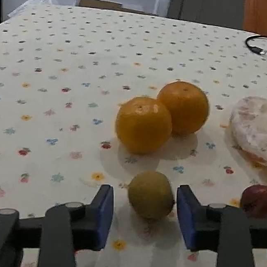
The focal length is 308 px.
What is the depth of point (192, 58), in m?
0.373
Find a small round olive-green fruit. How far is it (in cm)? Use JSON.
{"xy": [151, 195], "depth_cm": 15.7}
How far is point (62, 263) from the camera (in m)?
0.067
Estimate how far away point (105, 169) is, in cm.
19.3
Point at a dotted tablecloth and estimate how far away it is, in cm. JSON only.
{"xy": [18, 108], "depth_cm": 22.9}
